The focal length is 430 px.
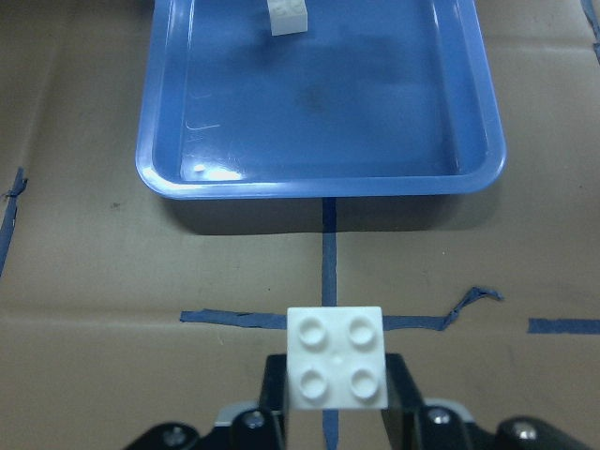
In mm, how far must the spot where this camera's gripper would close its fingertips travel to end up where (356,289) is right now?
146

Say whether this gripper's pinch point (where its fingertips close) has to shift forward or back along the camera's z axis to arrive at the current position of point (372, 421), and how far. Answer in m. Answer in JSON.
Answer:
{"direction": "forward", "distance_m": 0.112}

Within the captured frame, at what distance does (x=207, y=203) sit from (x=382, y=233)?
0.434ft

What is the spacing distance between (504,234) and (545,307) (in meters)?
0.056

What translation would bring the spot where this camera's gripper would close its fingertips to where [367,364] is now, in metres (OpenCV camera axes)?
(0.010, -0.012, -0.015)

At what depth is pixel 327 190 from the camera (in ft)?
0.973

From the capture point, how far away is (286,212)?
0.324 m

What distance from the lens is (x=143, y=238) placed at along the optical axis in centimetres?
31.8

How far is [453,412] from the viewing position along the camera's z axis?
11.4cm

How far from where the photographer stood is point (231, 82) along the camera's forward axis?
1.215ft

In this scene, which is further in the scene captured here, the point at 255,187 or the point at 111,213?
the point at 111,213

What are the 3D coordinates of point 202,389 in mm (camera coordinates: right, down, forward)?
(-66, 108, 280)

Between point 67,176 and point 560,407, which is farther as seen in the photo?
point 67,176

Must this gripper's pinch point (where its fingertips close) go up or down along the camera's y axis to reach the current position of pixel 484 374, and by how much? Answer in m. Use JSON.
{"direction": "down", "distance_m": 0.039}

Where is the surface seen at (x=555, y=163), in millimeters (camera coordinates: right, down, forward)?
(196, -46, 339)

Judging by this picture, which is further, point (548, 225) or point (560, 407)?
point (548, 225)

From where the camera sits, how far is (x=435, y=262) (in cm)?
30.9

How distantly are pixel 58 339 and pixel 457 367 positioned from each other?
10.53 inches

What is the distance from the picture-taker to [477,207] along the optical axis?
0.324 m

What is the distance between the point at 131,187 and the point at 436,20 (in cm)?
29.9

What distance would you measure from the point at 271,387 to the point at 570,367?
0.790ft

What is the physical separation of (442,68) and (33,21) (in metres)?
0.375

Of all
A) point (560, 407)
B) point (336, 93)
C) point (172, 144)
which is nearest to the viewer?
point (560, 407)

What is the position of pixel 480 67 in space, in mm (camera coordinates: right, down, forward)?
(132, -117, 328)

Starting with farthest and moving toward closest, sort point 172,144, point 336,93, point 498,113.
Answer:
1. point 336,93
2. point 172,144
3. point 498,113

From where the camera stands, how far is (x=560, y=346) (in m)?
0.287

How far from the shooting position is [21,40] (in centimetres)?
39.1
